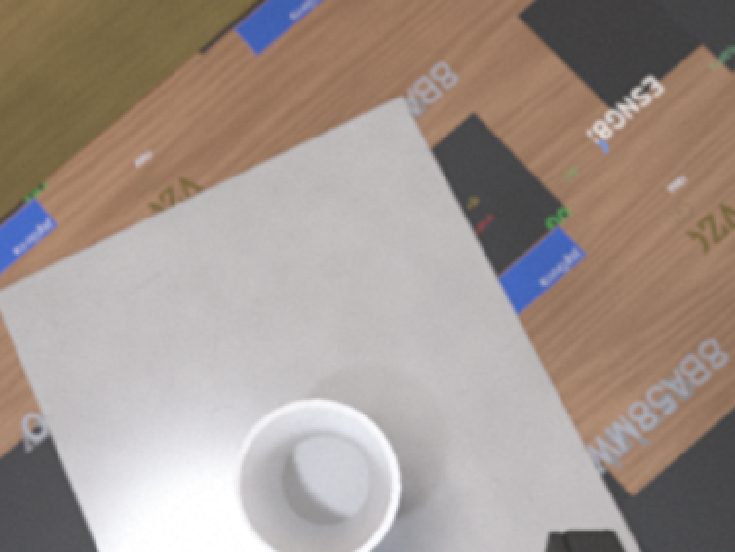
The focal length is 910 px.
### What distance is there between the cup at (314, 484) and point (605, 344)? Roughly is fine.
181 millimeters

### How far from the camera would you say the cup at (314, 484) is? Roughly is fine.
The depth is 504 millimeters.

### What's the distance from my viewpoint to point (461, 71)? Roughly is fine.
Point (461, 71) sits about 557 millimeters away.

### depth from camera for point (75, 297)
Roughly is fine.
Its depth is about 531 millimeters.

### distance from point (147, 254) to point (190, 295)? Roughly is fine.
Roughly 36 millimeters in a straight line.

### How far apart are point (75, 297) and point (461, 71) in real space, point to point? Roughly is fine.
About 266 millimeters, straight-line.

